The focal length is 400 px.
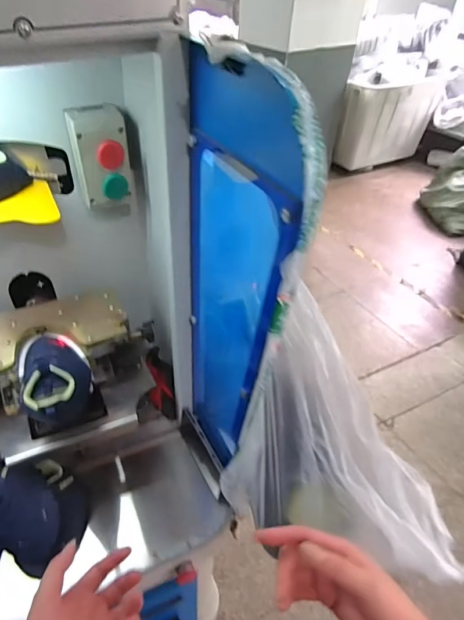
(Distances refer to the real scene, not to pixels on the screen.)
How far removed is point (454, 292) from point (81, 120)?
2.557 m

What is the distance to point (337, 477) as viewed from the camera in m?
0.433

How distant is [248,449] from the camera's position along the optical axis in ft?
1.736

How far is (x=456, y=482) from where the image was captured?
1.604 metres

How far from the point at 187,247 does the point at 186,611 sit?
0.739 meters

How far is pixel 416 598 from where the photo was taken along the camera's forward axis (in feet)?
4.128

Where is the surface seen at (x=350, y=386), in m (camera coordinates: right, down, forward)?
(0.129, 0.088, 0.450)

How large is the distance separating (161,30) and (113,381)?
19.69 inches

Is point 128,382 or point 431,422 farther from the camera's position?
point 431,422

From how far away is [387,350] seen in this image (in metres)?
2.227

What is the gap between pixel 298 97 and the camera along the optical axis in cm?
27.8

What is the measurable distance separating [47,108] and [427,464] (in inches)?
69.65

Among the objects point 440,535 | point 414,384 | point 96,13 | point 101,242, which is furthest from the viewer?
point 414,384

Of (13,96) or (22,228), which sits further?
(22,228)

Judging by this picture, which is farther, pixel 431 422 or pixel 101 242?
pixel 431 422

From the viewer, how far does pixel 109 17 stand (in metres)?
0.364

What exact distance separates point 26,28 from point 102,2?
0.218 feet

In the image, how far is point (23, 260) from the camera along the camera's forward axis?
69.4cm

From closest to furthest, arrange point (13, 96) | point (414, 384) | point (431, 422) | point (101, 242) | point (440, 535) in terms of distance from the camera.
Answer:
point (440, 535) → point (13, 96) → point (101, 242) → point (431, 422) → point (414, 384)

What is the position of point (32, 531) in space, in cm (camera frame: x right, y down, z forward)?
(-31.6, 35.3, 56.4)

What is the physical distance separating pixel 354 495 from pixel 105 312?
47.7 centimetres

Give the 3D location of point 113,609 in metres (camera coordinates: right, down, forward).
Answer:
(-0.129, 0.327, 0.385)

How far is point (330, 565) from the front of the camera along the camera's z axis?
1.060 feet
